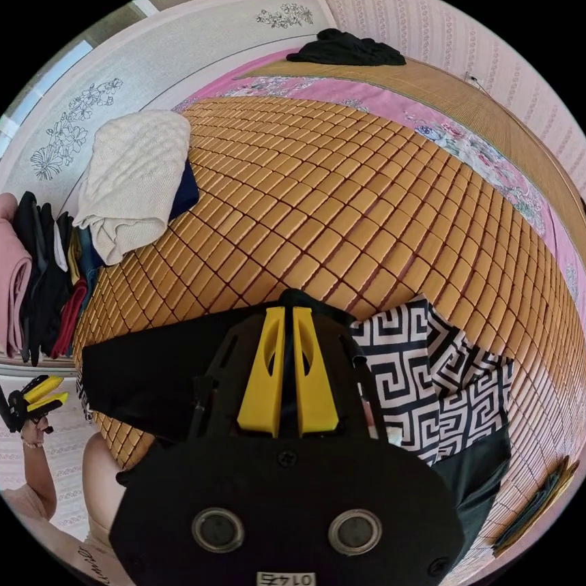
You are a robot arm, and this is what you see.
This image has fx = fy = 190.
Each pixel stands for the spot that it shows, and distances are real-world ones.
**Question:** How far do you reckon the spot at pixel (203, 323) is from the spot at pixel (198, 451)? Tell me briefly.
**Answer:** Around 165 mm, point to point.

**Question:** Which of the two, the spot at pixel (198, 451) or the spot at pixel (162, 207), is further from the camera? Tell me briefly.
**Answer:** The spot at pixel (162, 207) is further away.

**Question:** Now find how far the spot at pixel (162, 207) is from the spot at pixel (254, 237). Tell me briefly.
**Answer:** Straight line: 140 mm.

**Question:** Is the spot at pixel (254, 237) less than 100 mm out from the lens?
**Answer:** No.

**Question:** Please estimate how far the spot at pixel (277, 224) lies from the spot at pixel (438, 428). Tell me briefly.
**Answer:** Estimated: 265 mm.

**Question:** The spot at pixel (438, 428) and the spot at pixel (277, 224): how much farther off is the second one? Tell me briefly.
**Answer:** The spot at pixel (277, 224) is farther by 87 mm.

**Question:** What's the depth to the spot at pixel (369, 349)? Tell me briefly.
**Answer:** I'd estimate 153 mm.

